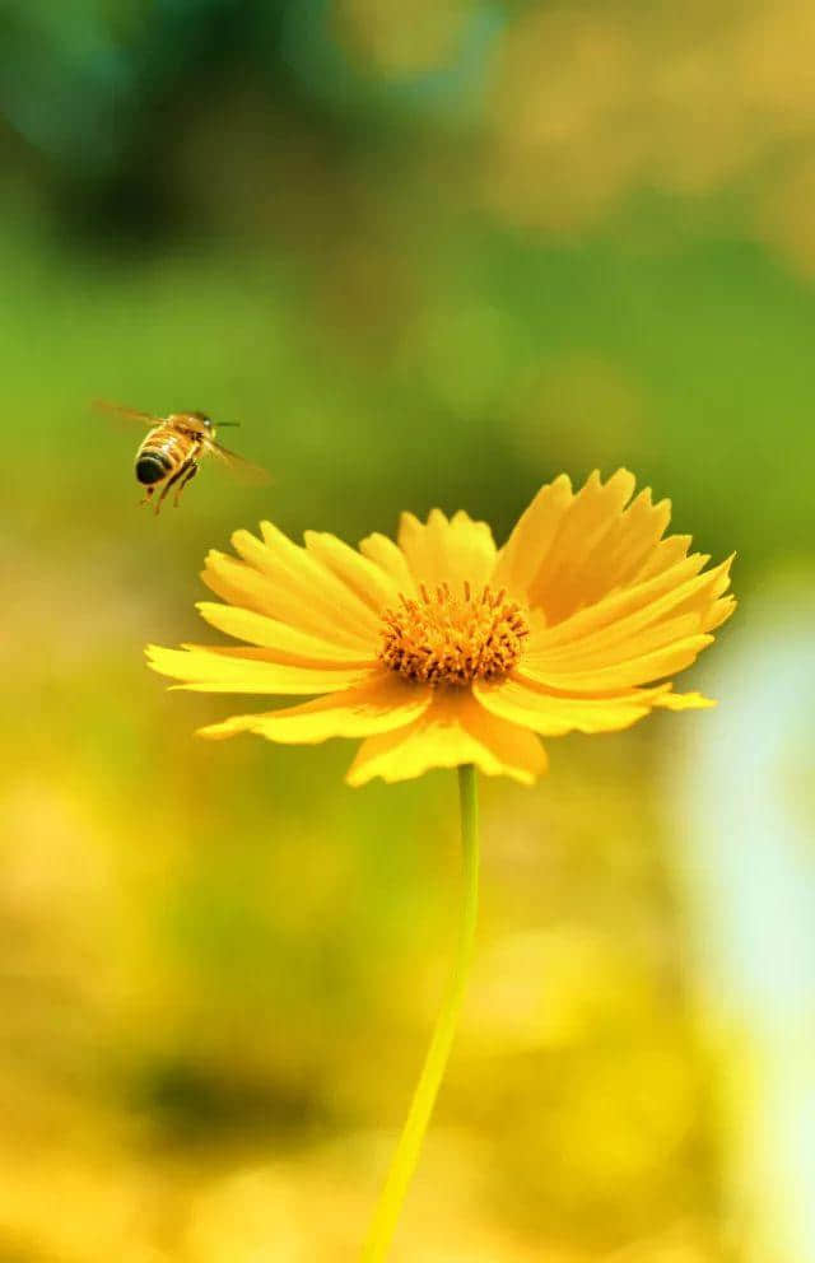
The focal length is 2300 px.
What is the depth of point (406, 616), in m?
0.196
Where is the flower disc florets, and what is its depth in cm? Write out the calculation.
Location: (453, 637)
Endpoints: (383, 642), (529, 630)
Apparent size = sqrt((529 - 383)^2 + (642 - 630)^2) = 146 px
Real size ≈ 1.3 cm
Distance = focal length * real size / apparent size = 2300 * 1.3 / 146 = 20.5 cm
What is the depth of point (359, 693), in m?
0.191
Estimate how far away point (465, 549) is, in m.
0.207
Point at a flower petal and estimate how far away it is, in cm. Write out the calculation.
Location: (336, 714)
Endpoints: (201, 735), (431, 697)
Apparent size = sqrt((431 - 201)^2 + (735 - 697)^2) = 233 px
Real size ≈ 1.8 cm
Distance = focal length * real size / apparent size = 2300 * 1.8 / 233 = 17.8 cm
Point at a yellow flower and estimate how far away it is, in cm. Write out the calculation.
Location: (464, 633)
Endpoints: (153, 663), (734, 602)
Apparent size = sqrt((734 - 153)^2 + (663 - 602)^2) = 584 px
Real size ≈ 4.9 cm
Distance = focal length * real size / apparent size = 2300 * 4.9 / 584 = 19.3 cm
